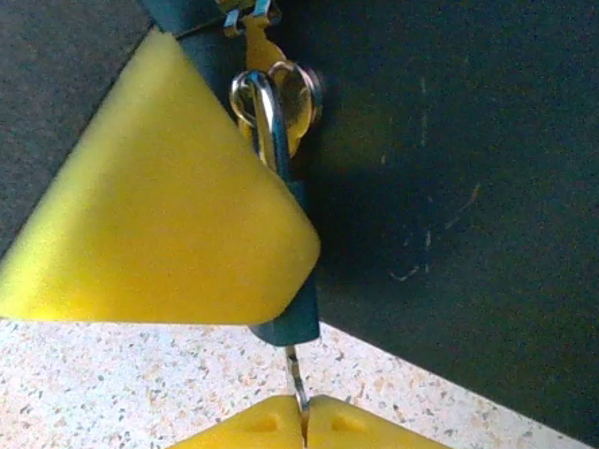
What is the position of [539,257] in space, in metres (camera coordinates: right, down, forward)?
(0.027, 0.004, 0.060)

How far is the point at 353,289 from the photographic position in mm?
92

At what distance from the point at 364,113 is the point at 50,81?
0.133 ft

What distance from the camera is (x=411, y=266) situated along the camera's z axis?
0.078 meters

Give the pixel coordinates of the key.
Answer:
(294,375)

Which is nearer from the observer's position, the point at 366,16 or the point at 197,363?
the point at 366,16

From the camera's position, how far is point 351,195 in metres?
0.083

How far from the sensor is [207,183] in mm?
61

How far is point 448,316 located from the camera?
76mm

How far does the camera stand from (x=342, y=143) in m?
0.080

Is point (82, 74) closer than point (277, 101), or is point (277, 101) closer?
point (82, 74)

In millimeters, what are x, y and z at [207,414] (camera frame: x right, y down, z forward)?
(-36, 75, 205)

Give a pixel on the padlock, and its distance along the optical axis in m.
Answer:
(296,323), 0.078 m

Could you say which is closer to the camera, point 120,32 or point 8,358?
point 120,32

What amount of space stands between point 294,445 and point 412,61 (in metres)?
0.053

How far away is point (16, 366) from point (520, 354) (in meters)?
0.289

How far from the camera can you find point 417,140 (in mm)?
68

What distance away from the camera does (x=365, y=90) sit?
7.2 cm

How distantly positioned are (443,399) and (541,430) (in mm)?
30
